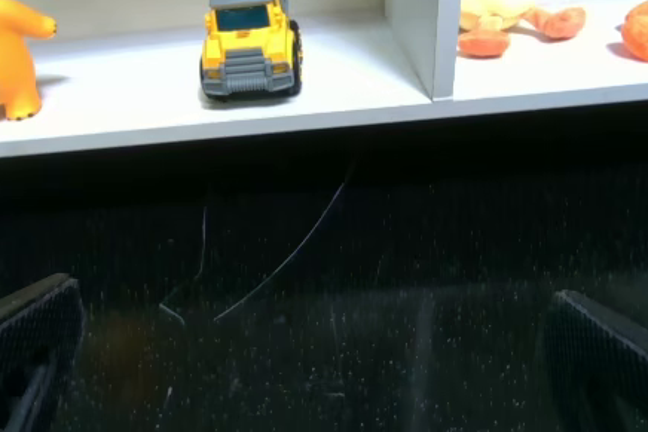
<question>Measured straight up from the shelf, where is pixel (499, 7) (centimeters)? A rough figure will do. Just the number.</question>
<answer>3</answer>
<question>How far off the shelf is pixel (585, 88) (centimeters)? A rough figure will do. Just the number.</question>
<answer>0</answer>
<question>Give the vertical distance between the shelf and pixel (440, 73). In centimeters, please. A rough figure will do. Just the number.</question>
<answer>2</answer>
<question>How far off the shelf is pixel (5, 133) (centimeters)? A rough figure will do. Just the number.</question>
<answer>0</answer>
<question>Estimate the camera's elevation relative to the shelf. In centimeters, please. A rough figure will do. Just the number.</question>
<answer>15</answer>
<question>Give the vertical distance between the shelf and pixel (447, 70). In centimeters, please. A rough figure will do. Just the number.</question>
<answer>2</answer>
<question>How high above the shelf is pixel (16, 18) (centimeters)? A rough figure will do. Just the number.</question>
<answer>6</answer>
